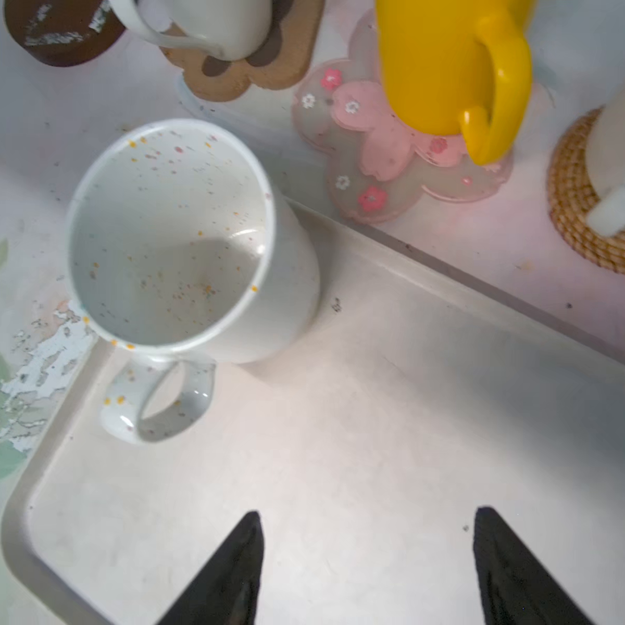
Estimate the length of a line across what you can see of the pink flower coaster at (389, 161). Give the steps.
Physical size: about 13.4 cm
Edges: (313, 68), (444, 200)
Apparent size = sqrt((444 - 313)^2 + (200 - 68)^2) = 186 px
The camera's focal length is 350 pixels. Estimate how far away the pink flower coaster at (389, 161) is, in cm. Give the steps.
Distance from the camera = focal length * physical size / apparent size = 350 * 13.4 / 186 = 25.2 cm
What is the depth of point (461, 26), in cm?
15.0
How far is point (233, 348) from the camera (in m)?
0.153
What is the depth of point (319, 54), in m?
0.257
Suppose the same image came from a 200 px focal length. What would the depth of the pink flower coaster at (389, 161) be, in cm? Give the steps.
Distance from the camera = focal length * physical size / apparent size = 200 * 13.4 / 186 = 14.4 cm
